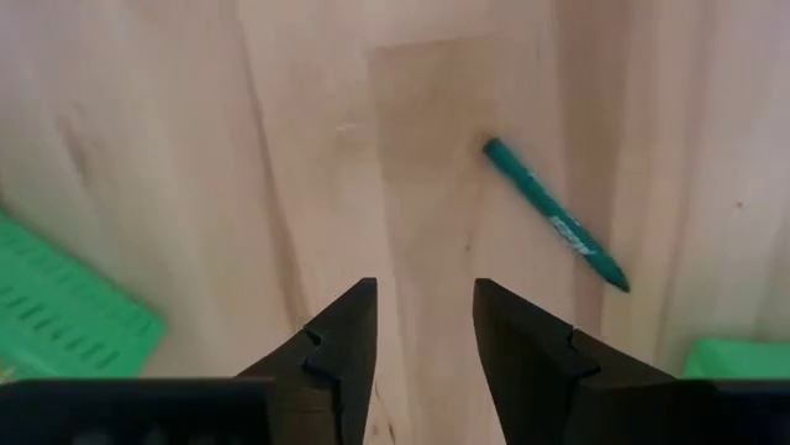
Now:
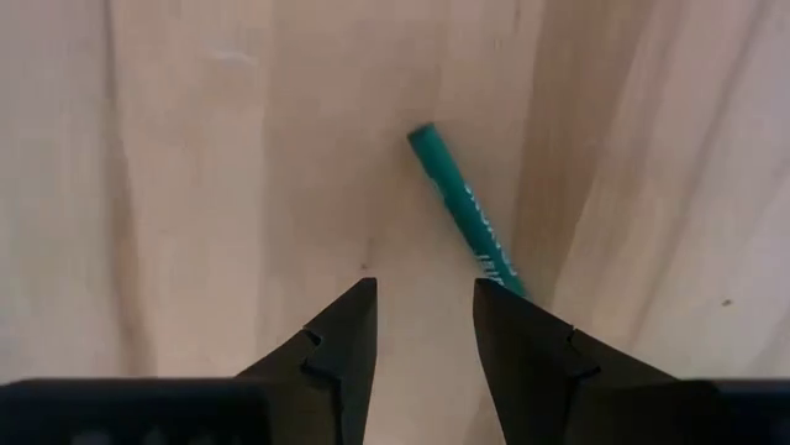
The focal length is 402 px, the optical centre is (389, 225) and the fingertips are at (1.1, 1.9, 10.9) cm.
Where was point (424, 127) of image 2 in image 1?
[492, 142]
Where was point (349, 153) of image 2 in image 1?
[443, 171]
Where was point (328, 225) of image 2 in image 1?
[436, 225]
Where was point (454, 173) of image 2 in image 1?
[521, 167]
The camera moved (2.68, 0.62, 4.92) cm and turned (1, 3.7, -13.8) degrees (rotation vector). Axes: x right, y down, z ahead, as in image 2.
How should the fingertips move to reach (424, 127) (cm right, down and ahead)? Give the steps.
Same point in image 1: (492, 142)
Lens distortion: small
Corrected for the turn = (492, 142) rotated by (-1, -3.7, 13.8) degrees = (480, 174)
Disparity in x = 480 - 424 = 56 px
Pixels from centre = 480 - 389 = 91 px
Depth = (focal length * move right - pixels from centre * move ahead) / disparity = (402 * 2.68 - 91 * 4.92) / 56 = (1077.36 - 447.72) / 56 = 629.64 / 56 = 11.2 cm
Right of the camera = (x - centre x) * depth / focal length = (424 - 389) * 11.2 / 402 = 1.0 cm
Down from the camera = (y - centre y) * depth / focal length = (127 - 225) * 11.2 / 402 = -2.7 cm
Offset = (right, down, depth) - fingertips = (1.0, -2.7, 11.2) - (1.1, 1.9, 10.9) = (-0.1, -4.6, 0.3) cm
Would the fingertips close on that exact spot? no
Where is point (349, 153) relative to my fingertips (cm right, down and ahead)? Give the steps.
Same point in image 1: (443, 171)
Lens distortion: small
Corrected for the turn = (443, 171) rotated by (-1, -3.7, 13.8) degrees = (427, 190)
Disparity in x = 427 - 349 = 78 px
Pixels from centre = 427 - 389 = 38 px
Depth = (focal length * move right - pixels from centre * move ahead) / disparity = (402 * 2.68 - 38 * 4.92) / 78 = (1077.36 - 186.96) / 78 = 890.4 / 78 = 11.4 cm
Right of the camera = (x - centre x) * depth / focal length = (349 - 389) * 11.4 / 402 = -1.1 cm
Down from the camera = (y - centre y) * depth / focal length = (153 - 225) * 11.4 / 402 = -2.0 cm
Offset = (right, down, depth) - fingertips = (-1.1, -2.0, 11.4) - (1.1, 1.9, 10.9) = (-2.2, -3.9, 0.5) cm
Would the fingertips close on that exact spot? no
